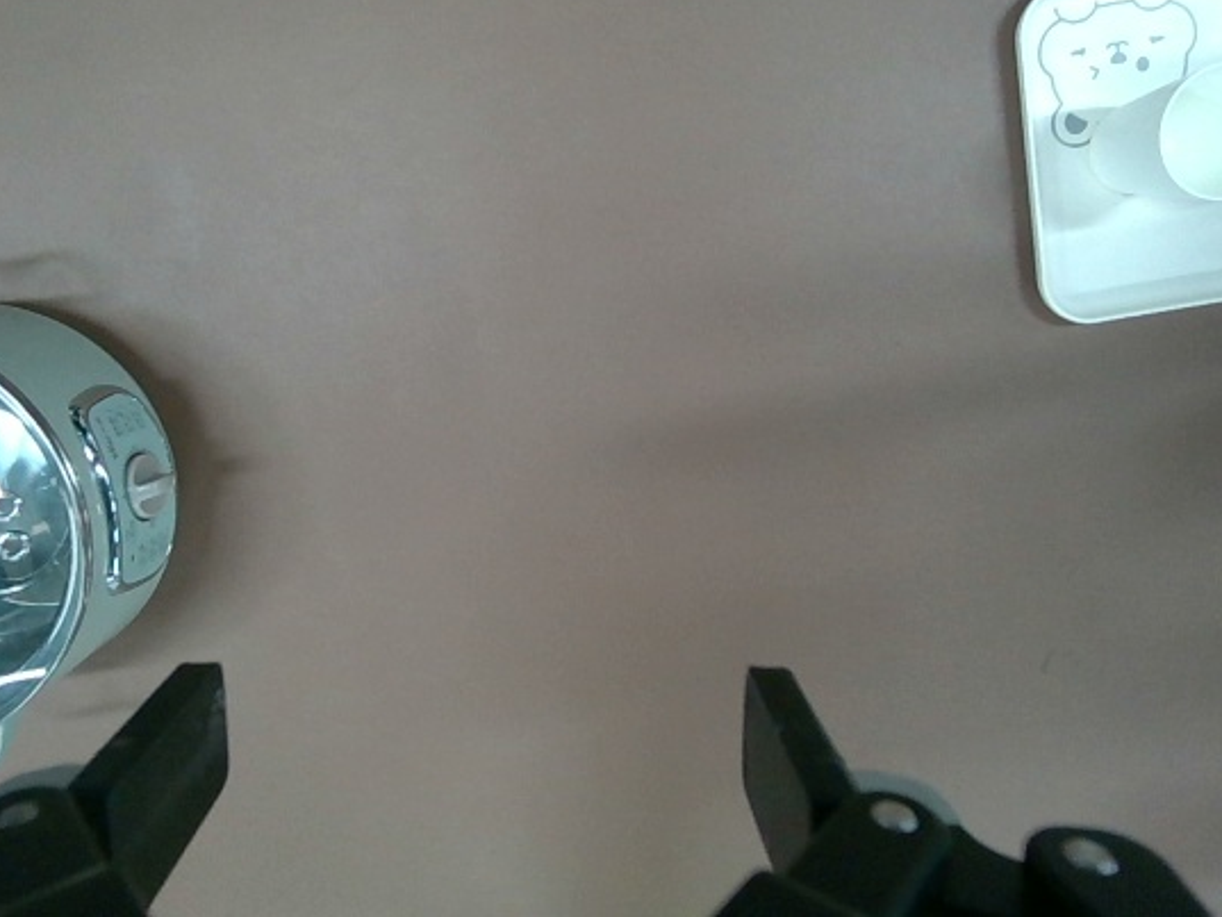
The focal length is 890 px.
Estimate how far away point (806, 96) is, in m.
0.578
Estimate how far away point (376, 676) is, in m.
0.630
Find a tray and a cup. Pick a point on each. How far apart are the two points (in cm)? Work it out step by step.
Tray: at (1107, 39), depth ≈ 56.8 cm
Cup: at (1182, 142), depth ≈ 49.8 cm
Gap across the image ≈ 8.6 cm
Depth gap = 56.8 - 49.8 = 7.0 cm
Straight-line distance = √(gap across the image² + depth gap²) = √(8.6² + 7.0²) = 11.1 cm
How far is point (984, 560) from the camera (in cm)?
61.9
